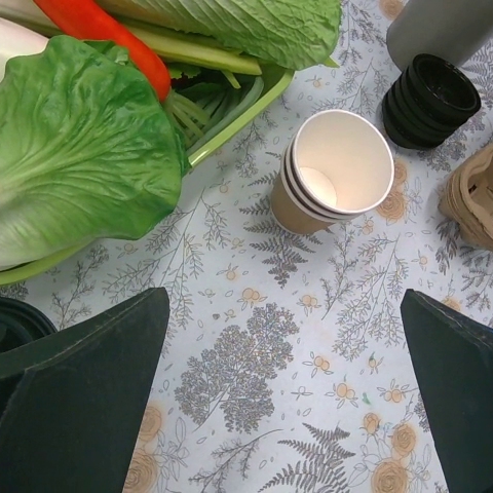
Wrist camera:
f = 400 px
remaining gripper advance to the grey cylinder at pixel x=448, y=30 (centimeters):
39.3
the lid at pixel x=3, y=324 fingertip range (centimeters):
19.7
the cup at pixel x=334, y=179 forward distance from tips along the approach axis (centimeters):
22.8
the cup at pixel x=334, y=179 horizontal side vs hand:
right
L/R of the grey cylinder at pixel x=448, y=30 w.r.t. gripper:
right
